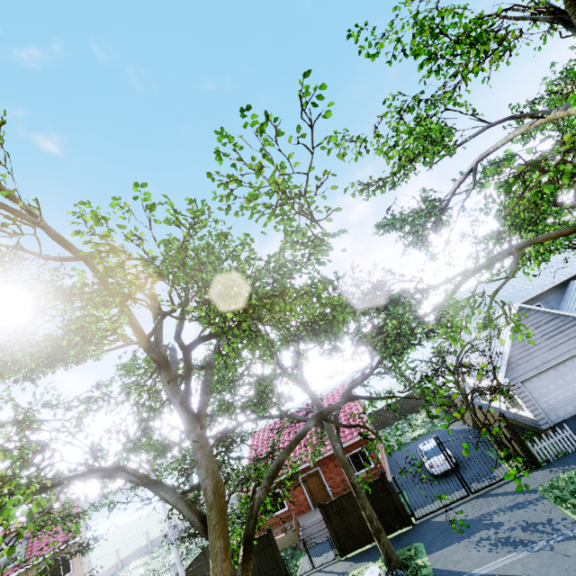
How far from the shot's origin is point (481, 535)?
1156 centimetres

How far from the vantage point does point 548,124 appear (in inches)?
442

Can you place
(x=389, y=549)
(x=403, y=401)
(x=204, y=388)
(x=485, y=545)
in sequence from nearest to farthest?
1. (x=204, y=388)
2. (x=485, y=545)
3. (x=389, y=549)
4. (x=403, y=401)

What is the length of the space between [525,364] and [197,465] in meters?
18.6

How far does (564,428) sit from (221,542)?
18172 mm

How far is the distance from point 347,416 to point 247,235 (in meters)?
22.0

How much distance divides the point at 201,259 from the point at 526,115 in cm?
925

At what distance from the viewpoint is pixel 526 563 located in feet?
31.1

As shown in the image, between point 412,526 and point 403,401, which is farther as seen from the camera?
point 403,401

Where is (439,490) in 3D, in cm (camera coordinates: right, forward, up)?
(763, 1448, -1021)

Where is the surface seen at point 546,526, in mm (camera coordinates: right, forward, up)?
(9406, 10469, -8653)

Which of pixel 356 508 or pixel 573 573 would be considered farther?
pixel 356 508

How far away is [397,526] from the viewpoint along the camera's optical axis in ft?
48.9

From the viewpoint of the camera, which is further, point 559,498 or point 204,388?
point 559,498

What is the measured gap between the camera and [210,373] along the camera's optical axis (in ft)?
25.7

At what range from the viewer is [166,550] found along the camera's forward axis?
33531 millimetres

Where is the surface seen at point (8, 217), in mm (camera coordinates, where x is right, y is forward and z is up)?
(-4529, 4668, 1145)

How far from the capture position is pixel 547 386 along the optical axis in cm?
1597

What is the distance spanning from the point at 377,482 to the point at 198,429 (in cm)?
1307

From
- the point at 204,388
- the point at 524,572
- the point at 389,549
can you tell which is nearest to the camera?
the point at 204,388

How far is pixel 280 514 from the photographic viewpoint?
2083 cm

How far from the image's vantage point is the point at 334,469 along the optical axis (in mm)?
20703

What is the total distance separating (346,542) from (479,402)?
15.8 m
